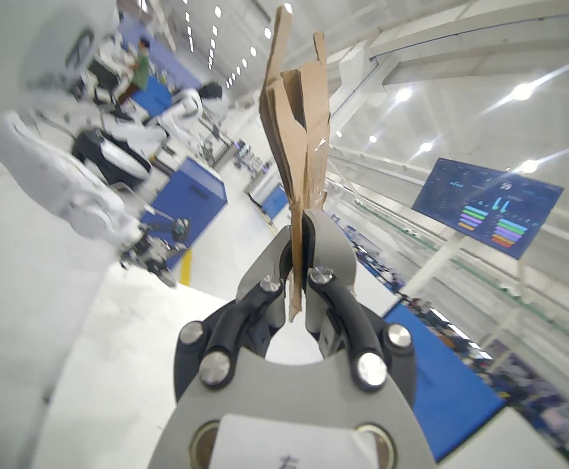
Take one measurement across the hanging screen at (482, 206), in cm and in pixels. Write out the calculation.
Actual span ≈ 87.4 cm
Endpoints: (469, 236), (500, 171)
Span in pixels = √((500 − 469)² + (236 − 171)²) = 72 px
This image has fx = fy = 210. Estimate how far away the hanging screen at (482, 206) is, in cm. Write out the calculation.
Distance from the camera = focal length × actual span ÷ span in pixels = 210 × 87.4 ÷ 72 = 254.9 cm
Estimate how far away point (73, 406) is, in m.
0.338
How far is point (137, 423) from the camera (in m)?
0.397
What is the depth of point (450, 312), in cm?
401.1
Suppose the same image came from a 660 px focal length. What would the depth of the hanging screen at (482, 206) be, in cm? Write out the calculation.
Distance from the camera = focal length × actual span ÷ span in pixels = 660 × 87.4 ÷ 72 = 801.2 cm
